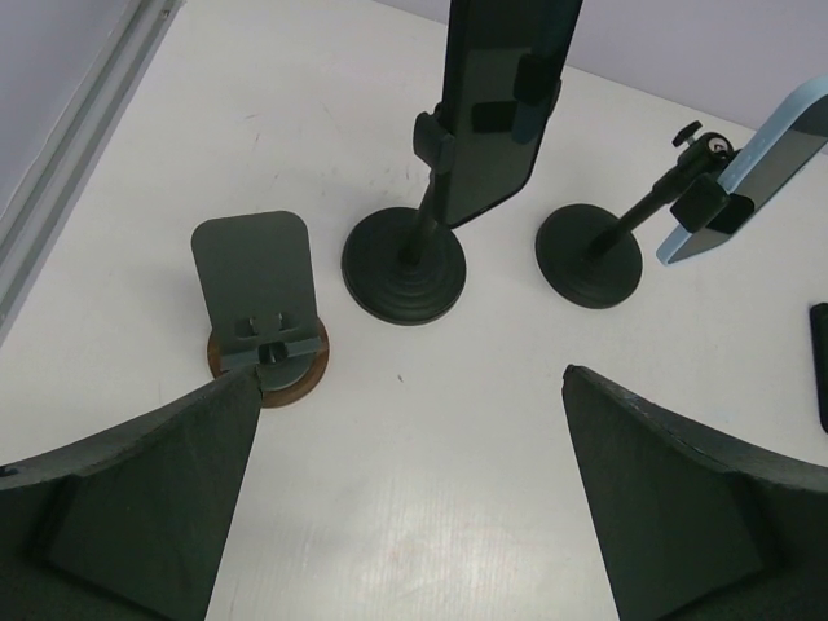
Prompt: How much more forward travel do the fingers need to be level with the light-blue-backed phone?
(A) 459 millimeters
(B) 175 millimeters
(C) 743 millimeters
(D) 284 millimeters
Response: B

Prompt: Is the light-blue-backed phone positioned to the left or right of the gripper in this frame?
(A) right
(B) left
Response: A

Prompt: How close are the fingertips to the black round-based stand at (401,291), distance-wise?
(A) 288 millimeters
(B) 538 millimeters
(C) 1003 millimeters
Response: A

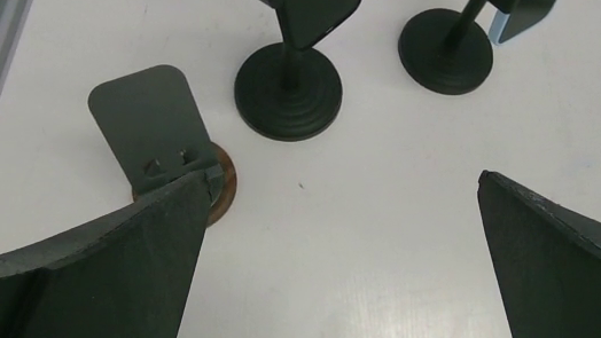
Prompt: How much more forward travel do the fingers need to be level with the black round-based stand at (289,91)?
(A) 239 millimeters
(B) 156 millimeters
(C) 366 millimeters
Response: A

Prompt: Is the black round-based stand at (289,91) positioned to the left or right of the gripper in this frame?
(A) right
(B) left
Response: B

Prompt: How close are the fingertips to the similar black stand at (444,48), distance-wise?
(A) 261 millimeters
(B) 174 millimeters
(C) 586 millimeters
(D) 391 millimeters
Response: D

